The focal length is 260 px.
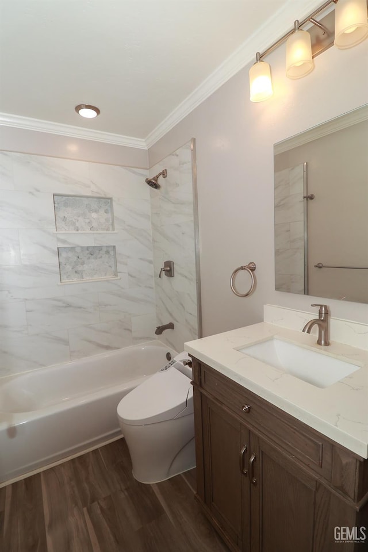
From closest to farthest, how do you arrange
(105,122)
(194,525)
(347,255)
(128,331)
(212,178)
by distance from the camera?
1. (347,255)
2. (194,525)
3. (212,178)
4. (105,122)
5. (128,331)

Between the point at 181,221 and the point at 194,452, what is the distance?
5.42 feet

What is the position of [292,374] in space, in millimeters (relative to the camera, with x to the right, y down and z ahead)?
(484, 435, 1164)

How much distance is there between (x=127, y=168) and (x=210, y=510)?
261cm

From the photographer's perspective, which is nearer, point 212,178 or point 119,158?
point 212,178

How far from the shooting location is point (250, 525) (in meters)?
0.98

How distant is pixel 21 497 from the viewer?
1.52m

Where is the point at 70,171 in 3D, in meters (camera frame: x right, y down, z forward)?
(-1.00, -0.92, 2.30)

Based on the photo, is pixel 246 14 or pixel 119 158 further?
pixel 119 158

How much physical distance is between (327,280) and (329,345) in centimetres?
28

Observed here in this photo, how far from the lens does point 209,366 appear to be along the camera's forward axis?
1.11 meters

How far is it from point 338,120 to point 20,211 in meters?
2.23

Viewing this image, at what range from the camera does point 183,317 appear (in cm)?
230

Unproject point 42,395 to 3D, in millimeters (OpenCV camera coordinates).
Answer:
(-1203, 1017, 2234)

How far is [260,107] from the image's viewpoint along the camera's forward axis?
4.56ft

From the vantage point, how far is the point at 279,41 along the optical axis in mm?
1188

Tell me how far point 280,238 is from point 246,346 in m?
0.58

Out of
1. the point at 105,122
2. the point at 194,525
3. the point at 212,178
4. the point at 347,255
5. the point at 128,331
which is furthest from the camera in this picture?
the point at 128,331

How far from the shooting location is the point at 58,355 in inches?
92.4

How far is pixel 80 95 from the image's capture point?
1.77 metres

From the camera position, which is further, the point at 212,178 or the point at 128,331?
the point at 128,331

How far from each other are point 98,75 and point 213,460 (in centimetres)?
216

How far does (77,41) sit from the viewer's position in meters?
1.32
